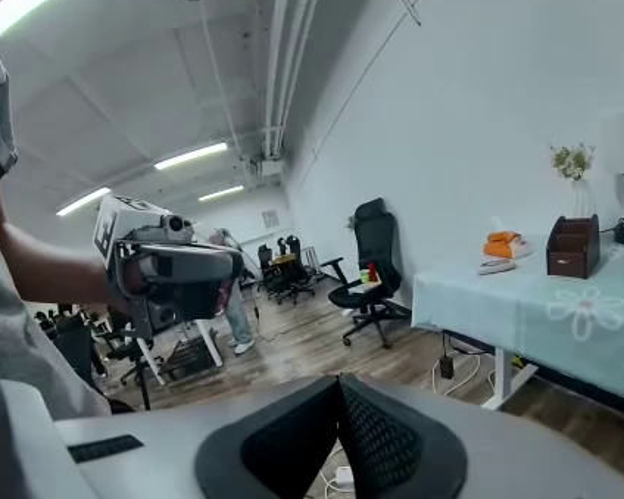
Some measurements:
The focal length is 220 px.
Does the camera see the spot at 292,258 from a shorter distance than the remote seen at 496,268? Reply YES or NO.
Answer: NO.
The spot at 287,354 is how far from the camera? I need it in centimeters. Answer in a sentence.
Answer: The spot at 287,354 has a depth from the camera of 198.5 centimeters.
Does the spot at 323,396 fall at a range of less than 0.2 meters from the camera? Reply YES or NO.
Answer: YES.
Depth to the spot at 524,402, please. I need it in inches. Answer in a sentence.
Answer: The camera sees the spot at 524,402 at a depth of 24.0 inches.
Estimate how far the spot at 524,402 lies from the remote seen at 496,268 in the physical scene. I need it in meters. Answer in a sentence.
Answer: The actual distance between the remote seen at 496,268 and the spot at 524,402 is close to 0.821 meters.
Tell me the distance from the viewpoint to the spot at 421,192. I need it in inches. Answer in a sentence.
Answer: Looking through the camera, the spot at 421,192 is about 54.5 inches away.
